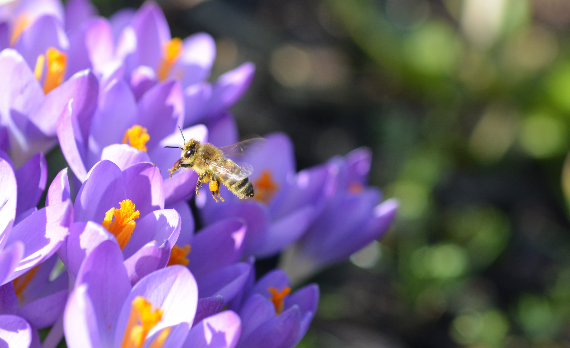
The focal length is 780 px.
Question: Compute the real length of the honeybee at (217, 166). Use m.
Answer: 0.016

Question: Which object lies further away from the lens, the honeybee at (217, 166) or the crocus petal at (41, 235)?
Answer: honeybee

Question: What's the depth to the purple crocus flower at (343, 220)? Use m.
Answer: 0.144

